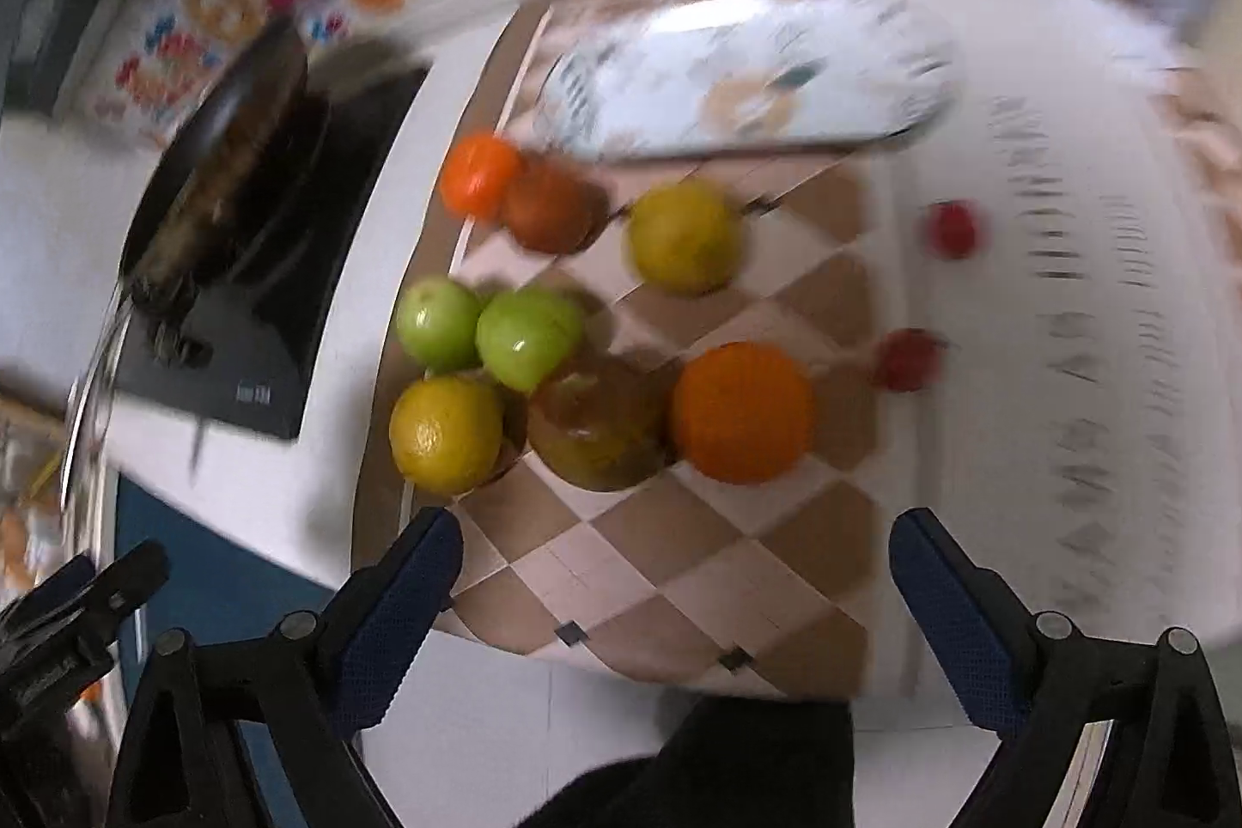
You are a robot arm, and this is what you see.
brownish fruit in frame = yes
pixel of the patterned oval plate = <747, 80>
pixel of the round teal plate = not visible
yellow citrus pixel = <447, 436>
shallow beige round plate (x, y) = not in frame
